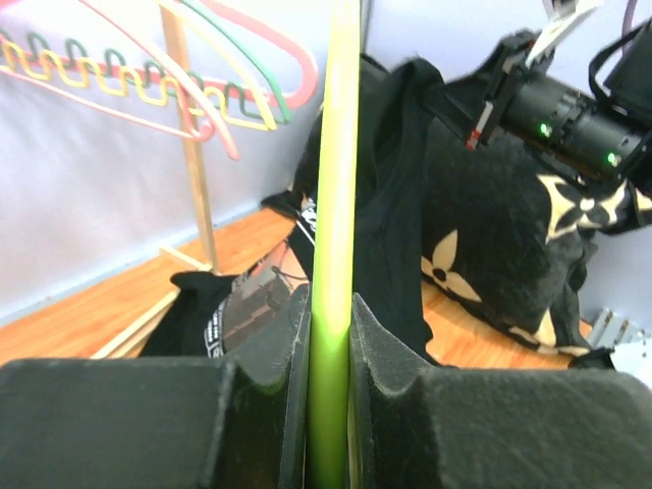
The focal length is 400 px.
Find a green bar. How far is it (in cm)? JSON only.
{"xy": [336, 193], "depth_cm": 12.0}
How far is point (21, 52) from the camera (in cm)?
45.2
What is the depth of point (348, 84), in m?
0.136
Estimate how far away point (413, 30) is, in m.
0.850
